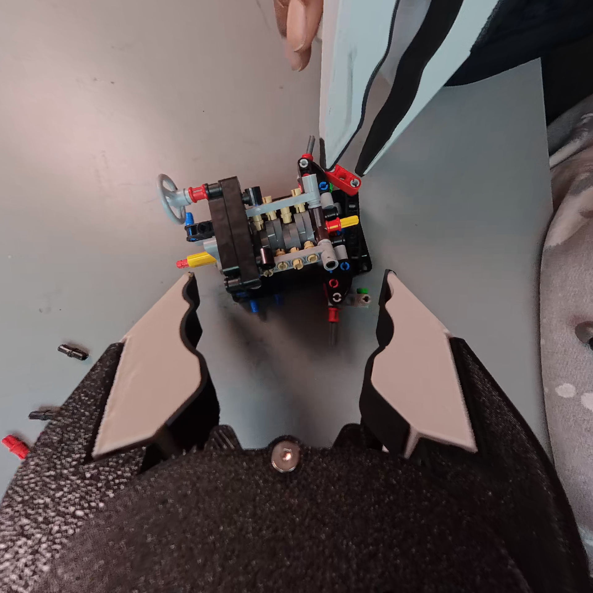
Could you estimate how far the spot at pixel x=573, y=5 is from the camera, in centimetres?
16.6 cm

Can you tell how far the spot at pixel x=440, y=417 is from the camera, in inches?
2.5 in

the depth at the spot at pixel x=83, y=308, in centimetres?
15.8 cm

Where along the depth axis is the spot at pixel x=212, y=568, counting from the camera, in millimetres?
38 mm

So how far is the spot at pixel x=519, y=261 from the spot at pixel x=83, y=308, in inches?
11.2 in

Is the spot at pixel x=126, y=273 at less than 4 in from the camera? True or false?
false

